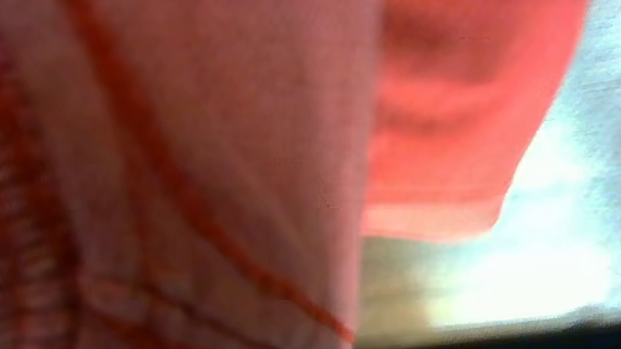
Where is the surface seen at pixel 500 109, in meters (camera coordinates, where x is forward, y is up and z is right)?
(0.191, 0.026, 0.075)

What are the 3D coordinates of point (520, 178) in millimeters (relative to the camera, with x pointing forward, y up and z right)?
(246, -2, 107)

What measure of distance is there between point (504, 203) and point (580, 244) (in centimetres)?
6.3

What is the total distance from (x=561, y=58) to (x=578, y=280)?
177 mm

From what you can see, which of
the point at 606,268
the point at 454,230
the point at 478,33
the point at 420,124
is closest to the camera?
the point at 478,33

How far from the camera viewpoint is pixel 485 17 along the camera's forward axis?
6.53 inches

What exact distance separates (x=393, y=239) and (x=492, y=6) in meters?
0.142

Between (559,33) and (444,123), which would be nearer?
(559,33)

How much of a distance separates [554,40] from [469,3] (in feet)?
0.120

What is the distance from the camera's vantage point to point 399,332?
12.80 inches

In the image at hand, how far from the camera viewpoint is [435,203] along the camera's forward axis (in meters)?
0.229

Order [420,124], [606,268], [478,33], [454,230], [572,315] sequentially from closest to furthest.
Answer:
[478,33] → [420,124] → [454,230] → [606,268] → [572,315]

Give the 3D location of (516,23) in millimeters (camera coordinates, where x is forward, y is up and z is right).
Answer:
(167, 52, 71)

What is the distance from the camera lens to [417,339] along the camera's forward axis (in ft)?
1.085

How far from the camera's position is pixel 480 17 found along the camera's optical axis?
166mm

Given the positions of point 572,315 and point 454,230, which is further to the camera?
point 572,315

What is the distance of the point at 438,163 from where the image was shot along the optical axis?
0.209 metres

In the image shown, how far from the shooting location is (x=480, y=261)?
0.930 ft

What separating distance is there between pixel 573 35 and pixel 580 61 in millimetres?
39

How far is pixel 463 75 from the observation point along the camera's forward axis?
0.584 ft

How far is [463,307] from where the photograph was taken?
310 millimetres

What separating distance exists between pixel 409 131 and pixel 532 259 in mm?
146

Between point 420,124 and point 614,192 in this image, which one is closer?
point 420,124
